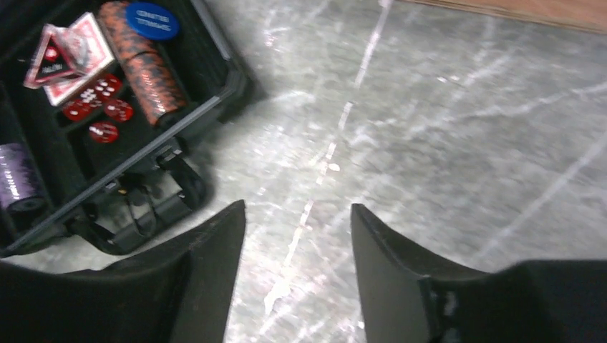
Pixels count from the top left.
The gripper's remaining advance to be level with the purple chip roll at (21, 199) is 10 cm.
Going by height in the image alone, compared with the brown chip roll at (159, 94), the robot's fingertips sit lower.
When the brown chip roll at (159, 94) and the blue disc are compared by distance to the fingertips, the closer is the brown chip roll.
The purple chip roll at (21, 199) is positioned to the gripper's left.
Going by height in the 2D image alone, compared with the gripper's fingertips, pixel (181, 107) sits higher.
